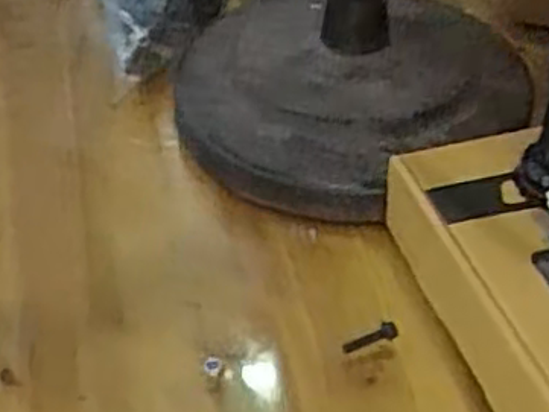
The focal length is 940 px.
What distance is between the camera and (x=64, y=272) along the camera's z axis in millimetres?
564

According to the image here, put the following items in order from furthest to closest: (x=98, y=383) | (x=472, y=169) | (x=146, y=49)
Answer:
(x=146, y=49) > (x=472, y=169) > (x=98, y=383)

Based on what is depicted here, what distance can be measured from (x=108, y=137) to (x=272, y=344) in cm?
22.7

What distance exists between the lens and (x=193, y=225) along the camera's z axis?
605 mm

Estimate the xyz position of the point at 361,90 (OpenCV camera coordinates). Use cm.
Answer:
(5.4, -7.3, 58.9)

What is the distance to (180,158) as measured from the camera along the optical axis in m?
0.638

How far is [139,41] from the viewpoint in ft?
2.168

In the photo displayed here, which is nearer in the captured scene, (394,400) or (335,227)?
(394,400)

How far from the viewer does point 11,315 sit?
0.544 metres

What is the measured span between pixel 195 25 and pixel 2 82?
0.155 m

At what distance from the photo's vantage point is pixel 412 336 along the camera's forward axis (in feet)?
1.672

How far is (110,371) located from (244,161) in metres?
0.181

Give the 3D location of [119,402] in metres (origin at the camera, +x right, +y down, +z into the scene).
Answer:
(-0.079, 0.100, 0.478)

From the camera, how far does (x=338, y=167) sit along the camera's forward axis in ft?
1.923

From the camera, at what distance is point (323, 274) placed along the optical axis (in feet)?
1.855

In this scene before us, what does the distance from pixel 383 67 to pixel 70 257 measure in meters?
0.231

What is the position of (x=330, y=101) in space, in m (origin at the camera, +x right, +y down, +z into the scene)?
(0.036, -0.066, 0.593)

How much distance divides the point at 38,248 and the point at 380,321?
22.0cm

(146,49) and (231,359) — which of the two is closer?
(231,359)

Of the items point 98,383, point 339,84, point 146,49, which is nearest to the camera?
point 98,383

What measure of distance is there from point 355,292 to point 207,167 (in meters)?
0.146

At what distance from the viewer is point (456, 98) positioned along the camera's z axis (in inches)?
23.54
